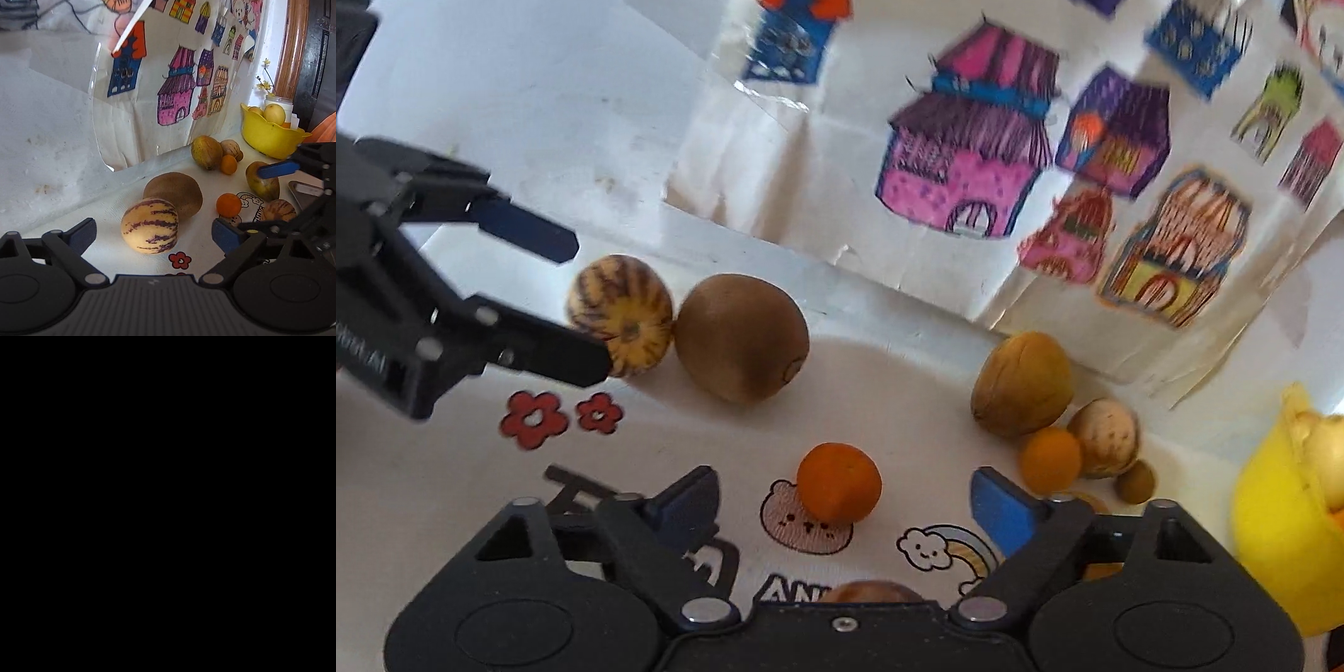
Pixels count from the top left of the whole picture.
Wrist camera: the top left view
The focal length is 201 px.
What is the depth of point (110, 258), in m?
0.16
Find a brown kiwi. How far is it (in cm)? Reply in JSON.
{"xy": [174, 194], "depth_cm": 19.8}
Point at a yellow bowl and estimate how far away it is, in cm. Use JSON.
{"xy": [270, 138], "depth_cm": 42.6}
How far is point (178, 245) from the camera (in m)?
0.19
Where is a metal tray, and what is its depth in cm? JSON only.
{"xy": [306, 190], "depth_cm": 33.7}
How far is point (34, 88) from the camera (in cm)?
12.1
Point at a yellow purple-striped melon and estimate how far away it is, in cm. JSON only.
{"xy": [149, 229], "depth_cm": 15.0}
